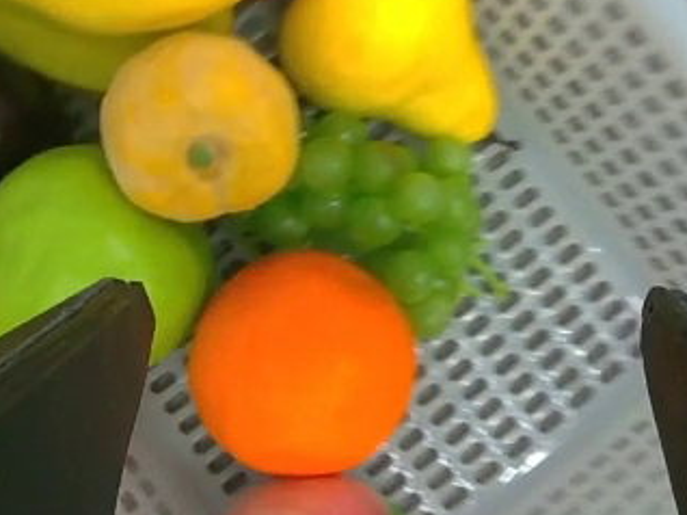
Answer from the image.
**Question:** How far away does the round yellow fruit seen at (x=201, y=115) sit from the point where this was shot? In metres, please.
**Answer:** 0.244

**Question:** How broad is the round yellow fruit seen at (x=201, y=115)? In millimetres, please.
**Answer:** 57

